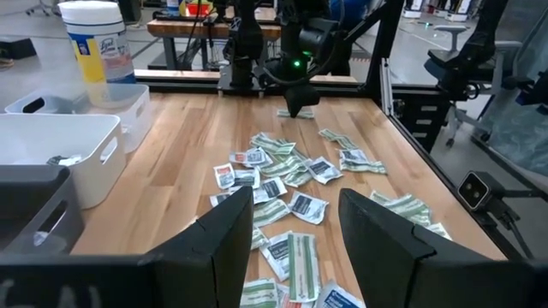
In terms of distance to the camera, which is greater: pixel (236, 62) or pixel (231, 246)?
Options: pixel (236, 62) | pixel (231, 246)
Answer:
pixel (236, 62)
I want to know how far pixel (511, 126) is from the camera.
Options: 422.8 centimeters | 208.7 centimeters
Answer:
208.7 centimeters
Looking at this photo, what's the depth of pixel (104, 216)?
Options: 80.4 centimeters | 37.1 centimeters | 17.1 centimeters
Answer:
37.1 centimeters
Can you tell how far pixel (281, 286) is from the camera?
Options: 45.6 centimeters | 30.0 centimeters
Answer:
30.0 centimeters
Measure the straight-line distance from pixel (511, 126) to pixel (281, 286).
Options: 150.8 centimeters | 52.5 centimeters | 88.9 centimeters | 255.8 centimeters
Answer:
255.8 centimeters
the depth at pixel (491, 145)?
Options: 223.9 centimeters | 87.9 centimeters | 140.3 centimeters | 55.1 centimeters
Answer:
223.9 centimeters
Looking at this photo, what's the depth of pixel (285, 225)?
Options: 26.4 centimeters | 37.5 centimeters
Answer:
37.5 centimeters
